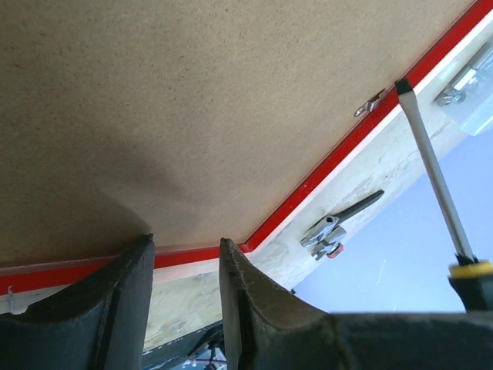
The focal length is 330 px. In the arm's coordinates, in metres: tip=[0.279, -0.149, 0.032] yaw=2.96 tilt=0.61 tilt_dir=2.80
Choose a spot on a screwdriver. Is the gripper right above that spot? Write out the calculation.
Screwdriver: at (474, 279)
Where the gripper would land: (172, 223)
Gap right in the picture ~ 0.099 m
Gap up in the picture ~ -0.007 m
Picture right, in the arm's axes = (cos(yaw), sin(yaw)) = (cos(2.96), sin(2.96)) = (-0.984, 0.181)
Picture up, in the arm's axes = (-sin(yaw), cos(yaw)) = (-0.181, -0.984)
Move = gap right * picture right + gap up * picture up = 0.099 * (-0.984, 0.181) + (-0.007) * (-0.181, -0.984) = (-0.096, 0.025) m
Target = tip + move = (0.279, -0.149) + (-0.096, 0.025) = (0.183, -0.124) m
Length of the move = sqrt((-0.096)**2 + 0.025**2) = 0.099 m
Lined up (within 0.02 m)? 0.099 >= 0.02, so no
